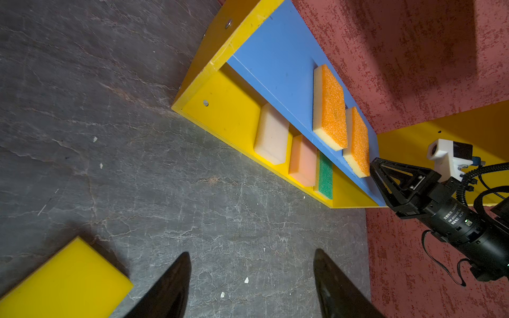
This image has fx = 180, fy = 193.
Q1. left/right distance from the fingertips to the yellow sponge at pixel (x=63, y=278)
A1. left by 16.1 cm

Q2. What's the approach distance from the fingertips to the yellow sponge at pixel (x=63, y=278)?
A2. approximately 3.4 cm

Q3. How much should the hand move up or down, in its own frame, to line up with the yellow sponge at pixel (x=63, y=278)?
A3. down by 6.7 cm

